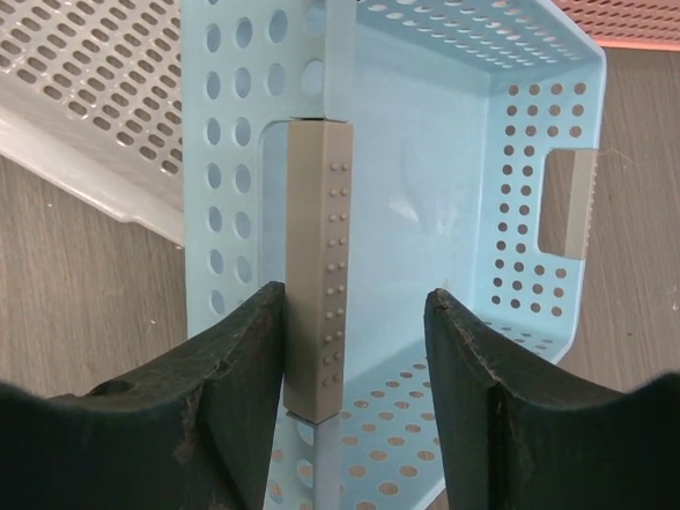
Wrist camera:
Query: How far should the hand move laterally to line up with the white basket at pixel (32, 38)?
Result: Probably 0.197 m to the left.
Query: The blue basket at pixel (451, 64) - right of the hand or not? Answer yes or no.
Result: yes
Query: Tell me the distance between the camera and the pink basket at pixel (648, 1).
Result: It's 0.431 m away.
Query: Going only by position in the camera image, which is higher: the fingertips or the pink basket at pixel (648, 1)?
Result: The pink basket at pixel (648, 1) is higher in the camera image.
